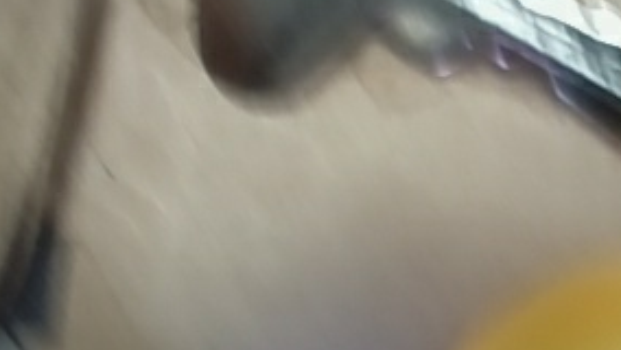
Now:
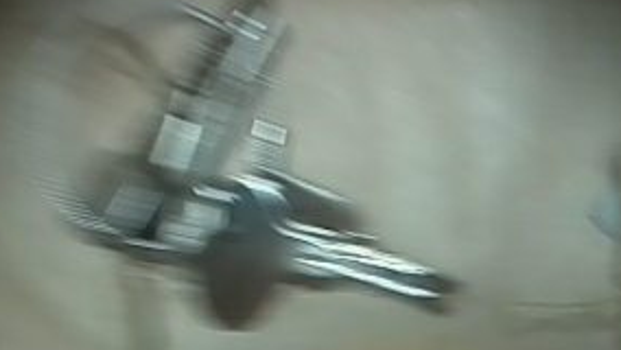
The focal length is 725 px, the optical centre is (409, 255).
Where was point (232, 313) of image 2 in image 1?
[259, 67]
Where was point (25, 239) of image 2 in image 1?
out of view
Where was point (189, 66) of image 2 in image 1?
out of view
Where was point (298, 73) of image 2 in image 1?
out of view
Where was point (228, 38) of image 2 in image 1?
out of view
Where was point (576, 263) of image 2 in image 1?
out of view
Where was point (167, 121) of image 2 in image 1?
out of view
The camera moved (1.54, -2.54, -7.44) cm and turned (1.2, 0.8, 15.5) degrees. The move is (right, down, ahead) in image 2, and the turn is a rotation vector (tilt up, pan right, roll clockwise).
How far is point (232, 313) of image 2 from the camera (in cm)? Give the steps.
In image 1: (259, 67)
Lens distortion: small
With the camera's turn undone = (259, 67) rotated by (-1.2, -0.8, -15.5) degrees = (206, 130)
Parallax in y = 130 - 313 = -183 px
Pixels from centre = 130 - 255 = -125 px
Depth = (focal length × move down - pixels from centre × move ahead) / parallax = (725 × (-2.54) - (-125) × (-7.44)) / (-183) = (-1841.5 - 930) / (-183) = -2771.5 / (-183) = 15.1 cm
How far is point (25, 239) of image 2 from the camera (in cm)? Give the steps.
In image 1: out of view, so can't triangulate
Depth by eye ≈ 15.3 cm
